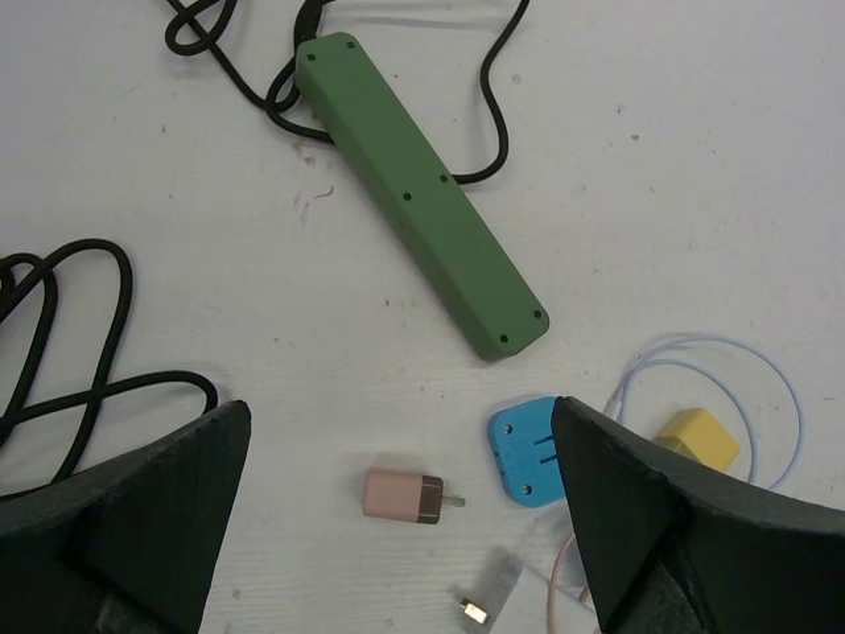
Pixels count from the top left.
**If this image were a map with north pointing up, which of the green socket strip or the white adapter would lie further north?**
the green socket strip

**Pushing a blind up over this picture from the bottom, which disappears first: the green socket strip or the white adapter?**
the white adapter

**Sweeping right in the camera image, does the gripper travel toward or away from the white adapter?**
toward

